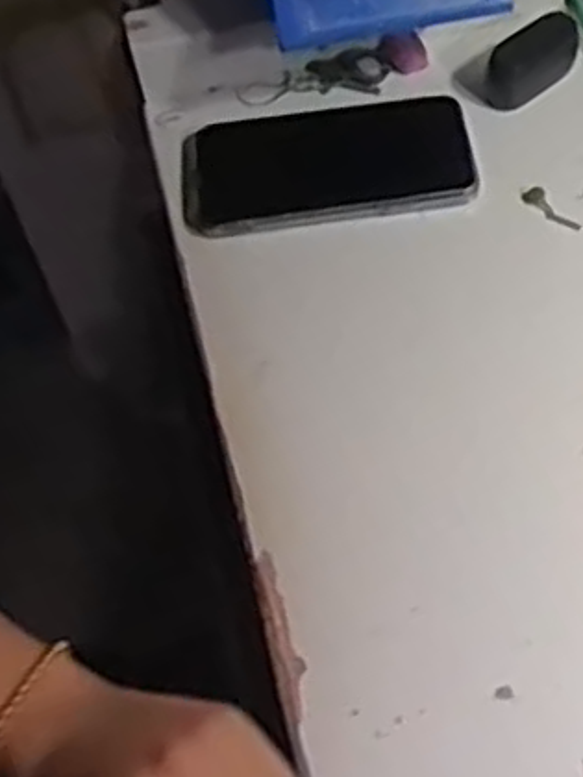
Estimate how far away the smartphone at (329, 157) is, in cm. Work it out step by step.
Edges: (181, 185), (471, 145)
True size across the line of sight ≈ 15.8 cm
Size in pixels = √((471 − 181)² + (185 − 145)²) = 293 px
Focal length ≈ 1090 px
Distance = focal length × true size ÷ size in pixels = 1090 × 15.8 ÷ 293 = 58.8 cm
